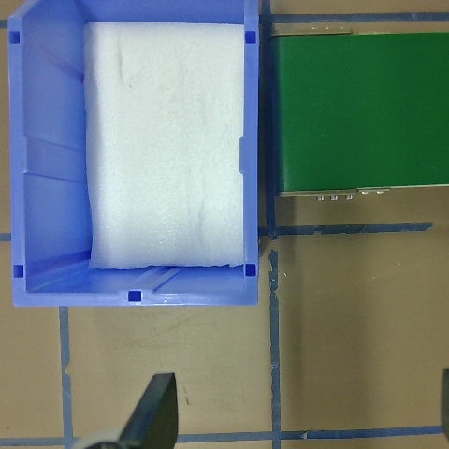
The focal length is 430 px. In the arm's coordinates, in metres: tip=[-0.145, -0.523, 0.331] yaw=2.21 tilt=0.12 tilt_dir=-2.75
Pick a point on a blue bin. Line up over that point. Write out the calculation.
Blue bin: at (51, 275)
Going straight down, the gripper lands at: (277, 278)
Offset right in the picture ≈ -0.207 m
Offset up in the picture ≈ 0.020 m
Picture right, in the arm's axes = (cos(yaw), sin(yaw)) = (cos(2.21), sin(2.21)) = (-0.597, 0.803)
Picture up, in the arm's axes = (-sin(yaw), cos(yaw)) = (-0.803, -0.597)
Move = offset right * picture right + offset up * picture up = -0.207 * (-0.597, 0.803) + 0.020 * (-0.803, -0.597) = (0.108, -0.178) m
New position = tip + move = (-0.145, -0.523) + (0.108, -0.178) = (-0.037, -0.701) m
Distance to move = sqrt(0.108^2 + (-0.178)^2) = 0.208 m
Lined up already (within 0.02 m)? 0.208 >= 0.02, so no
